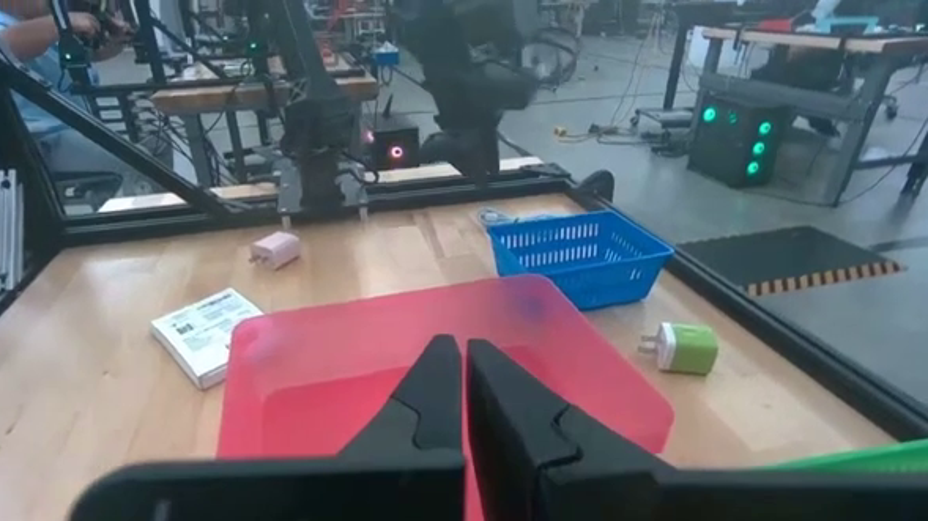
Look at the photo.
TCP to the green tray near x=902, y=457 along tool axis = 133 millimeters
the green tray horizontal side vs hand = right
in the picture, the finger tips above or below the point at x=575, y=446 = above
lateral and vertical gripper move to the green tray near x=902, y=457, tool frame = 253 millimeters to the right, then 134 millimeters down
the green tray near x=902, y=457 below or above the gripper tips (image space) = below
